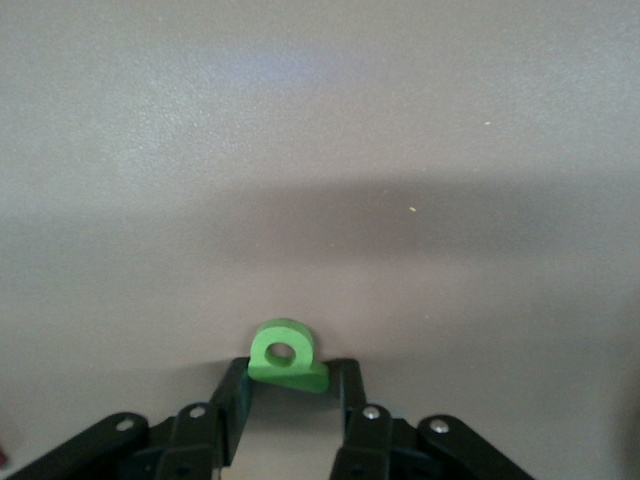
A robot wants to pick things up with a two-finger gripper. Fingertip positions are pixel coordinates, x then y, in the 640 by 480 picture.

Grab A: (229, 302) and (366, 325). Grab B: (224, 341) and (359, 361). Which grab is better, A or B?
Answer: B

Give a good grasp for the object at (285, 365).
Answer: [[226, 341], [358, 360]]

